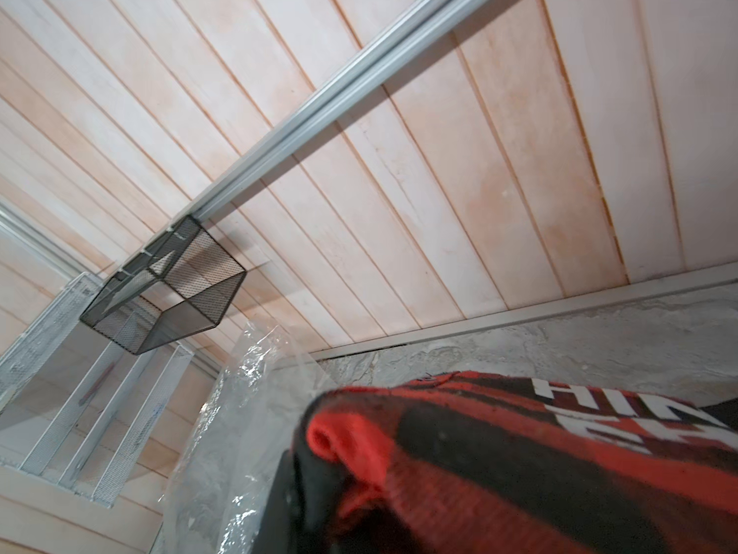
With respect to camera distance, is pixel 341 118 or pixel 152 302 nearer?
pixel 341 118

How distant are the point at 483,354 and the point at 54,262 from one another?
0.882m

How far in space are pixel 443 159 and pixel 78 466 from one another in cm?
83.5

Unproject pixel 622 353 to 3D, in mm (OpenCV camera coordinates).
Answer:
(270, 78, 417)

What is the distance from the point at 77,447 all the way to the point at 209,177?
59.0 cm

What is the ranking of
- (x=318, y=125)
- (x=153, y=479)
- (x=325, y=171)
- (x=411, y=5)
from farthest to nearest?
(x=153, y=479) > (x=325, y=171) > (x=318, y=125) > (x=411, y=5)

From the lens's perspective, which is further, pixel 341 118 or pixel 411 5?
pixel 341 118

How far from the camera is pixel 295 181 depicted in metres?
0.464

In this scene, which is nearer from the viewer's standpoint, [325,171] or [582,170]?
[582,170]

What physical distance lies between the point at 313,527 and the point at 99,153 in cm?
64.1

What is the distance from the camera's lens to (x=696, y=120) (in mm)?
349

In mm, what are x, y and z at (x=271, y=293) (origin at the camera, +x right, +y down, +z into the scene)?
(-203, 31, 656)

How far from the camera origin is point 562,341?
459 millimetres

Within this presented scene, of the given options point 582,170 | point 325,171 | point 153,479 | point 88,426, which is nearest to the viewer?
point 582,170

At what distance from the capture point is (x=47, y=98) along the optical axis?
0.420m

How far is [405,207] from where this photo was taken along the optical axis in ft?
1.528

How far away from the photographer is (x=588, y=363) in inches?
16.85

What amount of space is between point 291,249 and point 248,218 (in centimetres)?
8.7

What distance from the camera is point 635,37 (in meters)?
0.314

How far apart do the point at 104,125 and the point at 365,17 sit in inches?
16.22

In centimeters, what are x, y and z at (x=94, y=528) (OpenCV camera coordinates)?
(-57.6, 49.6, 60.3)

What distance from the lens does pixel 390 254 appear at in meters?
0.528

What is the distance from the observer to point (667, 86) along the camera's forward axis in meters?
0.335
